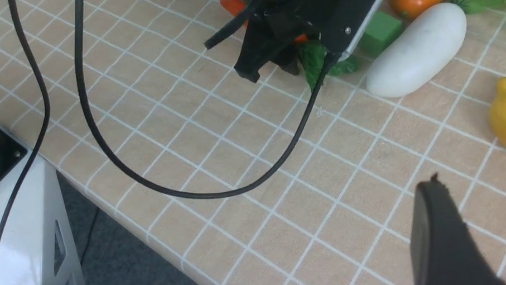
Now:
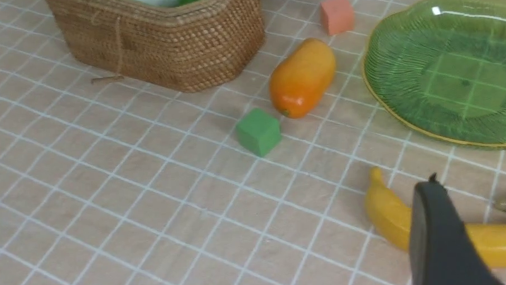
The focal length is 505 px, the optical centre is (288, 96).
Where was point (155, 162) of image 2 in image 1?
hidden
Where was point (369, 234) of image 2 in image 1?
[491, 146]
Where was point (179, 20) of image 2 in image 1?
out of view
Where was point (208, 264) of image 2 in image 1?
[323, 159]
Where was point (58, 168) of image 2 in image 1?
[182, 60]
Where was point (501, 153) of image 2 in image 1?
out of view
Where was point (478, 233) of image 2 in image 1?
out of view
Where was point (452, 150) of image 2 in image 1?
out of view
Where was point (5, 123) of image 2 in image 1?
[132, 16]
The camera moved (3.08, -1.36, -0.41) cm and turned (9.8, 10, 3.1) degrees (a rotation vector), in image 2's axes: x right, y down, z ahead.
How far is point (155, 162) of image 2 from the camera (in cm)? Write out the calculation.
In image 1: hidden, so can't triangulate
Estimated depth ≈ 57.9 cm
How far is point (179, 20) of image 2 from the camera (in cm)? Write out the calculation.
In image 1: out of view, so can't triangulate
Estimated depth ≈ 55.1 cm
